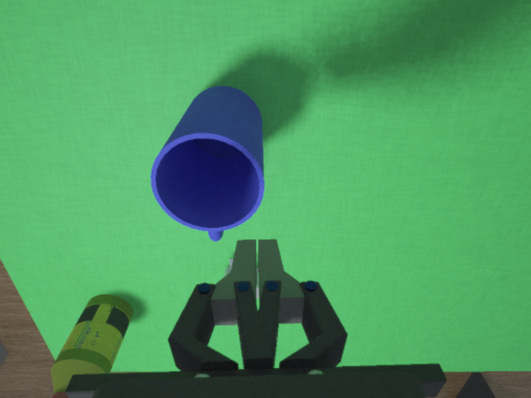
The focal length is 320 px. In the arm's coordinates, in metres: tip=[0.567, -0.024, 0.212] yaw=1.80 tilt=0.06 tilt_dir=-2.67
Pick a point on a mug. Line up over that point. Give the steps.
Mug: pixel (213, 167)
Spot straight below the gripper: (257, 131)
Gap right in the picture ≈ -0.040 m
Gap up in the picture ≈ -0.027 m
Picture right, in the arm's axes = (cos(yaw), sin(yaw)) = (cos(1.80), sin(1.80)) = (-0.227, 0.974)
Picture up, in the arm's axes = (-sin(yaw), cos(yaw)) = (-0.974, -0.227)
Move = gap right × picture right + gap up × picture up = -0.040 × (-0.227, 0.974) + (-0.027) × (-0.974, -0.227) = (0.035, -0.033) m
New position = tip + move = (0.567, -0.024) + (0.035, -0.033) = (0.602, -0.057) m
Length of the move = √(0.035² + (-0.033)²) = 0.048 m
Lined up before the move (within 0.02 m)? 0.048 ≥ 0.02, so no
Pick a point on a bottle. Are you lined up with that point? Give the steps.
Bottle: pixel (92, 341)
Spot straight below the gripper: (257, 131)
Gap right in the picture ≈ -0.184 m
Gap up in the picture ≈ -0.221 m
Picture right, in the arm's axes = (cos(yaw), sin(yaw)) = (cos(1.80), sin(1.80)) = (-0.227, 0.974)
Picture up, in the arm's axes = (-sin(yaw), cos(yaw)) = (-0.974, -0.227)
Move = gap right × picture right + gap up × picture up = -0.184 × (-0.227, 0.974) + (-0.221) × (-0.974, -0.227) = (0.257, -0.129) m
New position = tip + move = (0.567, -0.024) + (0.257, -0.129) = (0.824, -0.153) m
Length of the move = √(0.257² + (-0.129)²) = 0.288 m
Lined up (within 0.02 m)? 0.288 ≥ 0.02, so no
